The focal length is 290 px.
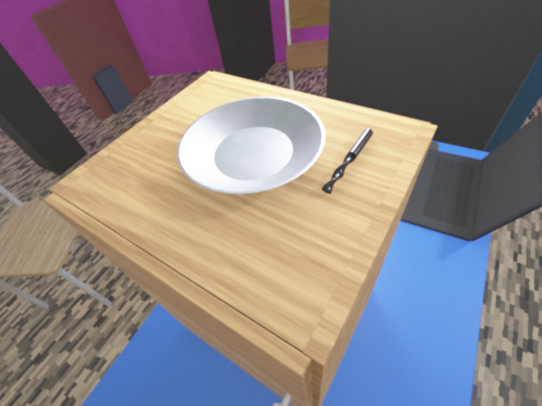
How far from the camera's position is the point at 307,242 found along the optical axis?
27.1 centimetres

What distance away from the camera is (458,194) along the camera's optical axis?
0.884 m

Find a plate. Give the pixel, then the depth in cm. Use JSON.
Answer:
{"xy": [251, 145], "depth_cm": 36.3}

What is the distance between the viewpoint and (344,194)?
303 millimetres

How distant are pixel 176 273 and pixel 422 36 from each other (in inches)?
50.38

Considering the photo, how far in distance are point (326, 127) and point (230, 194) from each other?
0.501 feet

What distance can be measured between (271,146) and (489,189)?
77.8 centimetres

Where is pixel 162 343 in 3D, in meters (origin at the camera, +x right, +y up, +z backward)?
(-0.266, -0.343, -0.720)

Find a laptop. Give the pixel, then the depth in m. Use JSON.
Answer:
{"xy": [481, 186], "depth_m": 0.873}

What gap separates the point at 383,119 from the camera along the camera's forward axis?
37.1 cm

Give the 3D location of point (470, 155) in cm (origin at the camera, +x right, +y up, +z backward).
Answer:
(67.7, 16.3, -99.6)

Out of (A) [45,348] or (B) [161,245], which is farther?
(A) [45,348]

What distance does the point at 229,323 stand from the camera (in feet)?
0.764

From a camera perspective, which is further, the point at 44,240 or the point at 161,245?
the point at 44,240

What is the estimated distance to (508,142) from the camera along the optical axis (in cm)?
86.4

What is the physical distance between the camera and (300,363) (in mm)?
209

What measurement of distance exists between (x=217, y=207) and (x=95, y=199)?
148 mm

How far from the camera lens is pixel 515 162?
779 mm

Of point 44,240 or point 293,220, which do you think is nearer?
point 293,220
